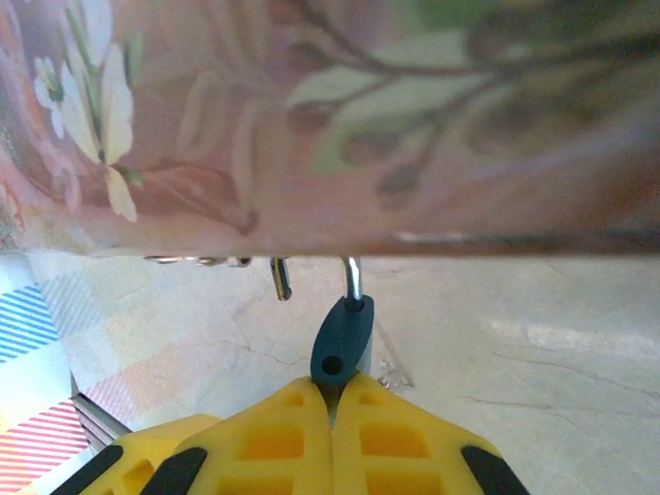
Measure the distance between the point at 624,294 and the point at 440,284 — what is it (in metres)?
0.048

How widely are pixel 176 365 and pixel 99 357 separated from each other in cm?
18.2

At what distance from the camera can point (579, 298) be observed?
10.3 centimetres

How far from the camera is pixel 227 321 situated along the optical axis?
22.3 cm

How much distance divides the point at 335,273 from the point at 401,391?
0.051 metres

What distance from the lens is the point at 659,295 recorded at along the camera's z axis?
0.092m

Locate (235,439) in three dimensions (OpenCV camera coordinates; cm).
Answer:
(-1.5, 3.1, 6.6)

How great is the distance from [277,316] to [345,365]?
0.106 metres

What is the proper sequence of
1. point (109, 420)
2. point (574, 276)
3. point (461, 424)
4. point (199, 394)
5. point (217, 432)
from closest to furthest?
point (217, 432), point (574, 276), point (461, 424), point (199, 394), point (109, 420)

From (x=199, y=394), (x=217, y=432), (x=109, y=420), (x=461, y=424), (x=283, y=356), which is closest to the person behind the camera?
(x=217, y=432)

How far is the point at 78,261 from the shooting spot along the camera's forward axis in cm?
36.2

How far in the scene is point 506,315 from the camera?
0.384 feet

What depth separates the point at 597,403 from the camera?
108 millimetres

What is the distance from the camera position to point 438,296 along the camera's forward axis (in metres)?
0.130

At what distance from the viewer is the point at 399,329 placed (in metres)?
0.145

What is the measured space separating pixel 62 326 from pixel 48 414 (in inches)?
7.07

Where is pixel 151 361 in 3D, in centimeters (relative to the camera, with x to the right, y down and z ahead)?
(-13.9, 9.0, 32.1)

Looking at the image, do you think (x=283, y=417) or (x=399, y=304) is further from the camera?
(x=399, y=304)

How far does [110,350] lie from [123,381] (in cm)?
3.2

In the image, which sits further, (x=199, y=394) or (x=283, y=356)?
(x=199, y=394)

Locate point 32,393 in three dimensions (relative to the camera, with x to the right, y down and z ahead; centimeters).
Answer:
(-40.1, 19.8, 55.0)

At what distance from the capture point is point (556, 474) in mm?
122

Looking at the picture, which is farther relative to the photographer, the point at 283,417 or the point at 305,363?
the point at 305,363
